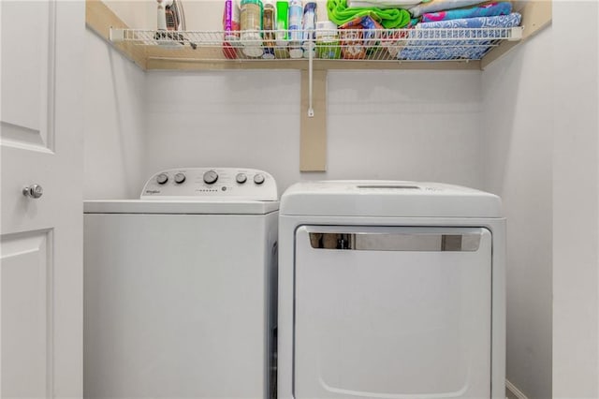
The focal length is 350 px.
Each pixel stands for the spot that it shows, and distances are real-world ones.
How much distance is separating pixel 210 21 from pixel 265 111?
0.54m

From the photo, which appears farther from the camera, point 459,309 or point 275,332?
point 275,332

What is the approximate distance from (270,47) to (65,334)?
135cm

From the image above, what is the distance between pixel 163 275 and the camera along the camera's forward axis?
3.50 feet

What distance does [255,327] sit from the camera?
1.07 meters

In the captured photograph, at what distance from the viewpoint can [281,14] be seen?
1.58m

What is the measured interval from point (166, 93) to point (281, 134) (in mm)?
628

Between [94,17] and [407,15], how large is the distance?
49.1 inches

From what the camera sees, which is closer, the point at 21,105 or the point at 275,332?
the point at 21,105

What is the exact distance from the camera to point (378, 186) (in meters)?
1.30

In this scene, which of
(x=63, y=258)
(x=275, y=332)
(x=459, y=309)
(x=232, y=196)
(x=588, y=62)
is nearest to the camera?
(x=588, y=62)

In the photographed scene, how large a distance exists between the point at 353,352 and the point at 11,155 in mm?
968

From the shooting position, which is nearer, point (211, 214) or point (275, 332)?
point (211, 214)

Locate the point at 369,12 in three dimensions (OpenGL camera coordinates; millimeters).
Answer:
(291, 778, -1468)

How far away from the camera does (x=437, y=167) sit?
1.79 m

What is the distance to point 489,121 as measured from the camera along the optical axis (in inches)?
66.4

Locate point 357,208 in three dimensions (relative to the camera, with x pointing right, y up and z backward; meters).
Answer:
(0.17, -0.03, -1.03)

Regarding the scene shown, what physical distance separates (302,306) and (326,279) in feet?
0.35

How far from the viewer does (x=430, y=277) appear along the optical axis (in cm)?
103

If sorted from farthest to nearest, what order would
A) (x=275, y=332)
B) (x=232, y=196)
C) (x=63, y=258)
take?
(x=232, y=196) → (x=275, y=332) → (x=63, y=258)

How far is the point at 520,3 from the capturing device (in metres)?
1.47

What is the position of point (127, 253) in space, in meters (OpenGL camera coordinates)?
(-0.52, -0.16, -1.07)

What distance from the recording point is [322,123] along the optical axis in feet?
5.82
